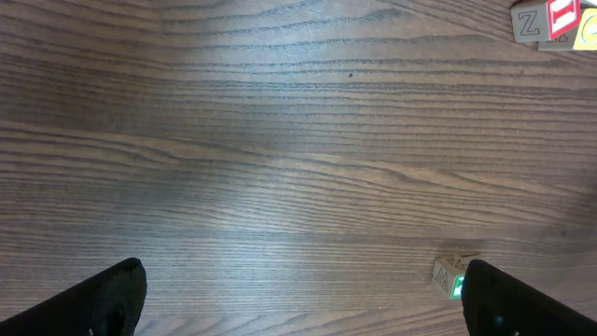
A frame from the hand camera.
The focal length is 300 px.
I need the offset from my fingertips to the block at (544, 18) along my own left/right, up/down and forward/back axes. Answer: Right: 18.7 centimetres, up: 7.5 centimetres, forward: 18.5 centimetres
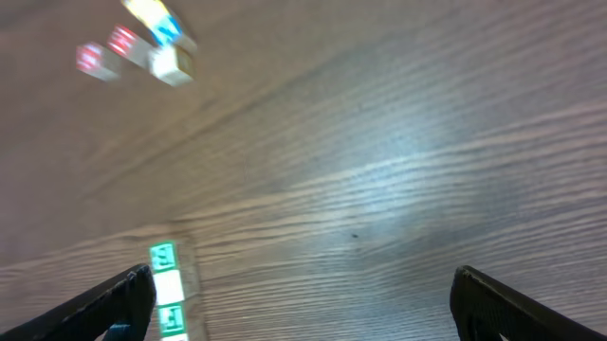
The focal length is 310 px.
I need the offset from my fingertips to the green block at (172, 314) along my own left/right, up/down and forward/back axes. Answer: Left: 12.8 centimetres, down: 18.5 centimetres, forward: 14.2 centimetres
